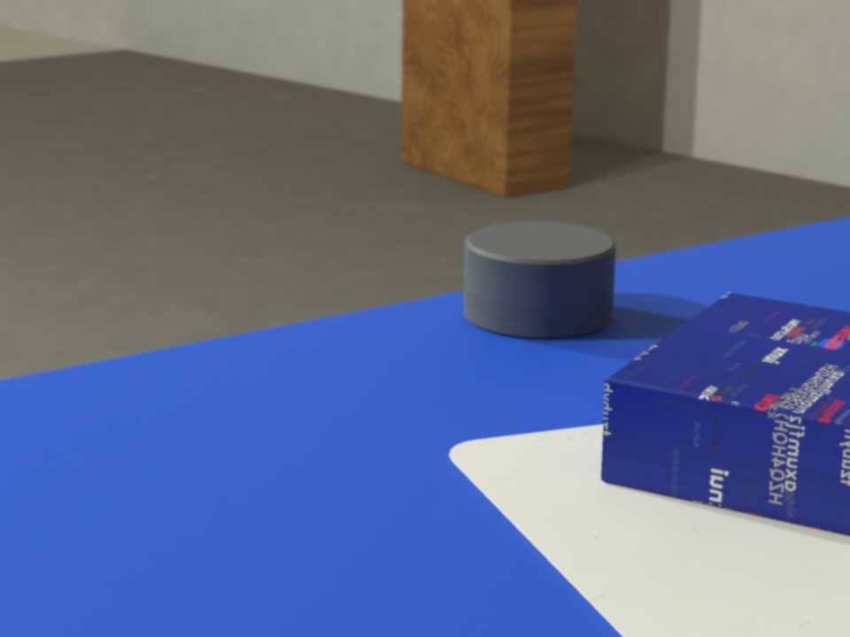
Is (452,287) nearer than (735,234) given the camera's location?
Yes

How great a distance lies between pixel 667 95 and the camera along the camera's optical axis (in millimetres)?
4034

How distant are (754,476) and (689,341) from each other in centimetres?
5.0

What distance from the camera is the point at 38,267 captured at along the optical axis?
3.18m

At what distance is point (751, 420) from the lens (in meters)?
0.44

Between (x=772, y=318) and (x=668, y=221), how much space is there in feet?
9.98

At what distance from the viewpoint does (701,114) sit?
13.080 feet

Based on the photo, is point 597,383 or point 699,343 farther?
point 597,383

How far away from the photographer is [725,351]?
47.4cm

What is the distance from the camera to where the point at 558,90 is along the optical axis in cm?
366.7

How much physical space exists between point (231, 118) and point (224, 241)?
103.2 cm

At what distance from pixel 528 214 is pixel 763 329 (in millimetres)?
3070

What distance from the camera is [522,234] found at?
58.8cm

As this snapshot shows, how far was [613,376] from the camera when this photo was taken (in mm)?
456

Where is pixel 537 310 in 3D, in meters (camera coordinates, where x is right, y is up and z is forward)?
(0.033, 0.002, 0.565)

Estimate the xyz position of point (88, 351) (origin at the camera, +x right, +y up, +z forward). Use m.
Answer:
(-0.490, -0.048, 2.775)

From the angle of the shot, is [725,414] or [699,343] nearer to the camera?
[725,414]

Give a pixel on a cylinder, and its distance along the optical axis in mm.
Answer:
[539,280], 562 mm
